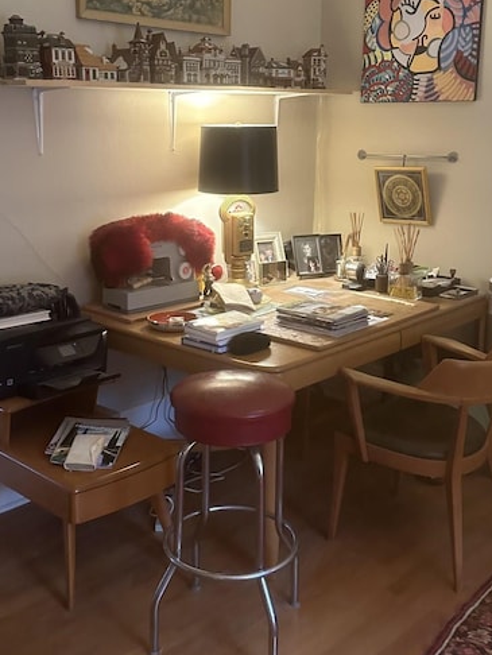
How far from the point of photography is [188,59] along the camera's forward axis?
2.94 m

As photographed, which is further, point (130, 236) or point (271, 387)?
point (130, 236)

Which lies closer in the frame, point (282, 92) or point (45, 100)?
point (45, 100)

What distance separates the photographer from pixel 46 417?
278 centimetres

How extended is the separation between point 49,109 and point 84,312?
75cm

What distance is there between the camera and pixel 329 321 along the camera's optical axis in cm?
265

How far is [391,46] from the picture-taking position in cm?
343

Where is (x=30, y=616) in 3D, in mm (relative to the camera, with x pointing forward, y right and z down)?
(2373, -625, 833)

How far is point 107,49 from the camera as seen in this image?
2881 mm

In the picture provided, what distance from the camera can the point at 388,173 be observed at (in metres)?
3.53

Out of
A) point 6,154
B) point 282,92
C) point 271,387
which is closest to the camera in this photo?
point 271,387

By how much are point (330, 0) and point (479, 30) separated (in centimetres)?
81

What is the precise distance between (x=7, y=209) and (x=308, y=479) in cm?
158

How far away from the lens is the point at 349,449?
8.88ft

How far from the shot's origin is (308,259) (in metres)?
3.54

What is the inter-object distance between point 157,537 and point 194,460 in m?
0.55

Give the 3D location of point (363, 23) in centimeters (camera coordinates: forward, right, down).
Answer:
(353, 53, -138)

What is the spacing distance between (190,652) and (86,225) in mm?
1537

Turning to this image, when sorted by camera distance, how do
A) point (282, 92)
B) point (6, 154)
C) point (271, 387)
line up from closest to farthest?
point (271, 387) < point (6, 154) < point (282, 92)

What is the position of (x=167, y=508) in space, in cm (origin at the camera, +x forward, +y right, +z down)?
(272, -26, 60)

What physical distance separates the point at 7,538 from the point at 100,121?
151 centimetres

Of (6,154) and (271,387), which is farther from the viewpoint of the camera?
(6,154)

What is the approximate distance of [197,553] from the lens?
244cm
